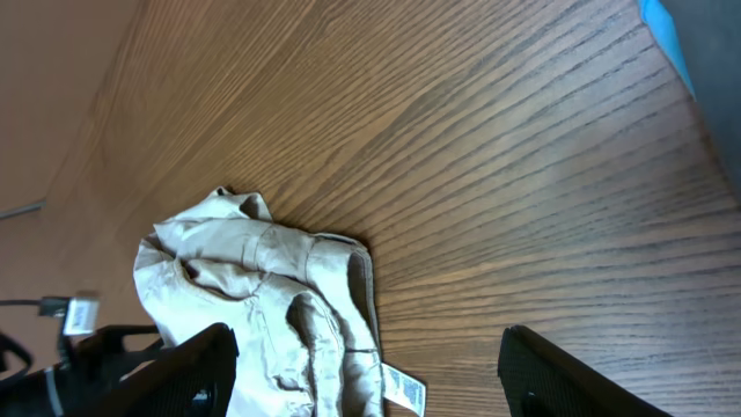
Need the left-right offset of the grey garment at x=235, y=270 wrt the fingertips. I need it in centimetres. left: 11.7
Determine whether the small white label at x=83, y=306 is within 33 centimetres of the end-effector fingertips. no
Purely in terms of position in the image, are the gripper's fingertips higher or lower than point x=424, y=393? higher
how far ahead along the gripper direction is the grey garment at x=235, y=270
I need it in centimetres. 20.4
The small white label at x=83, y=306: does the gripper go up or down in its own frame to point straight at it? down
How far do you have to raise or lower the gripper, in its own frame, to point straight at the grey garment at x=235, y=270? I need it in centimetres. down: 11.7
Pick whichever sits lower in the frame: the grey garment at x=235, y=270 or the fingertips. the fingertips
